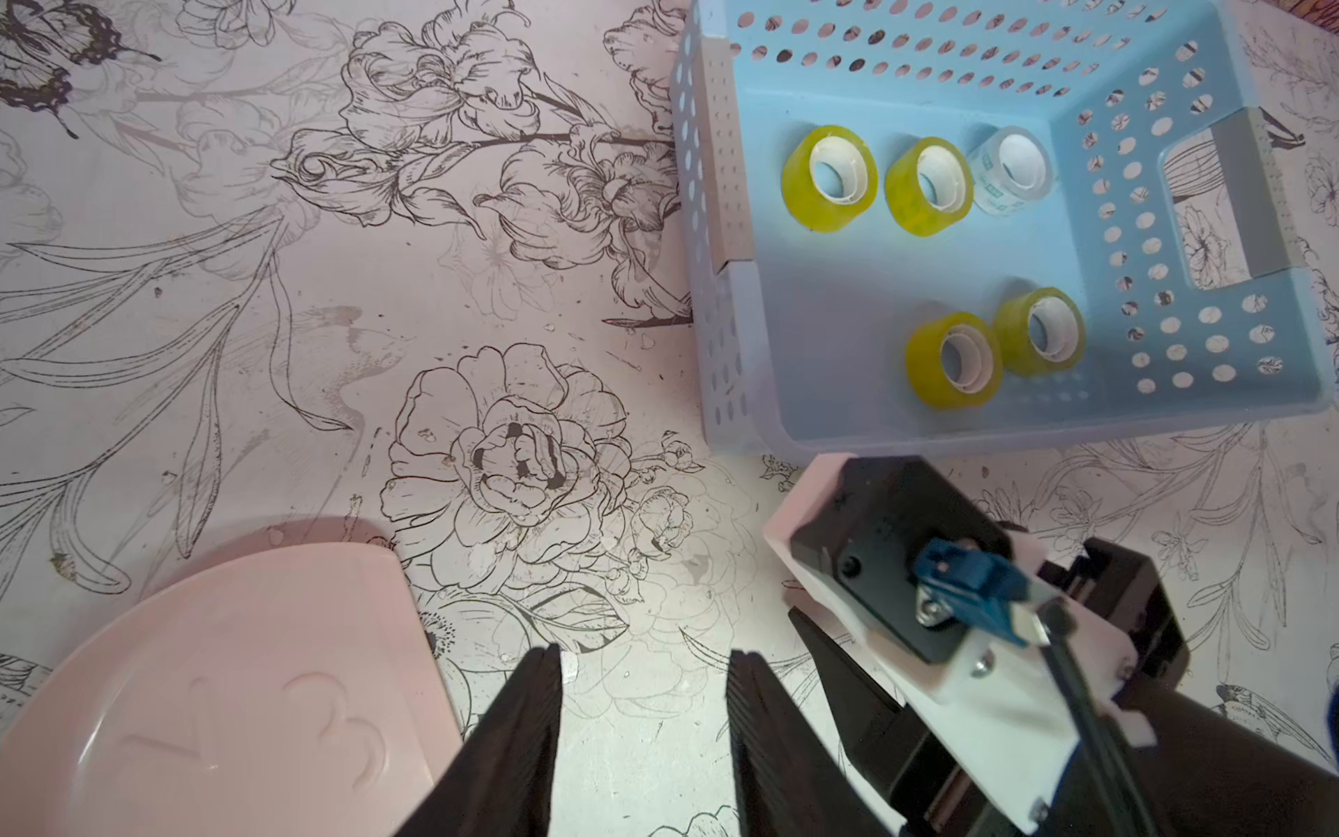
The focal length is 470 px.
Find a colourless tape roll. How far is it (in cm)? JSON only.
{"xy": [1011, 161], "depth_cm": 29.3}
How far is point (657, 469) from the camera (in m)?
0.224
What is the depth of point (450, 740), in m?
0.189
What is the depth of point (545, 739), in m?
0.083
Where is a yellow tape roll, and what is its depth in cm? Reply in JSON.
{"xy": [830, 146], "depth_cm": 25.2}
